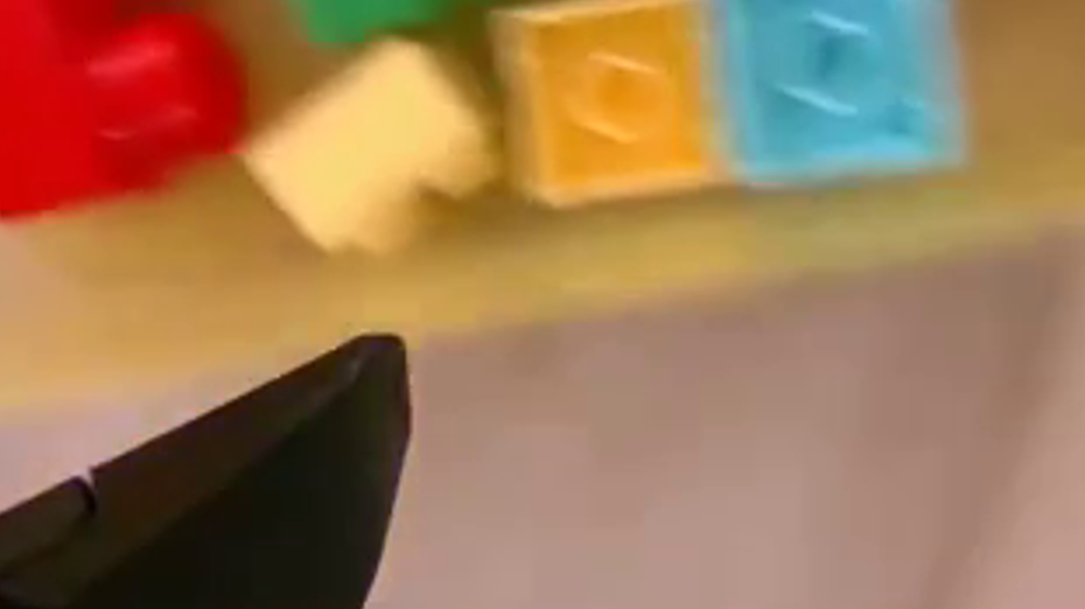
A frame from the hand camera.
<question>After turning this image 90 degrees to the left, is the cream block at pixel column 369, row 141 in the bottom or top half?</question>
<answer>Bottom</answer>
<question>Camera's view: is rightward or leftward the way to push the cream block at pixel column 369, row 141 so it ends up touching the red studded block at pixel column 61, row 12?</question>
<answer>Leftward</answer>
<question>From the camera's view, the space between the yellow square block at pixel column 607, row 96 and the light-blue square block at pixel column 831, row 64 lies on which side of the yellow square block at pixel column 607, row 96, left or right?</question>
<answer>Right</answer>
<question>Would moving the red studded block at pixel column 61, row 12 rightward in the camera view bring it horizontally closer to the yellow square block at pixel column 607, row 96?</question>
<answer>Yes</answer>
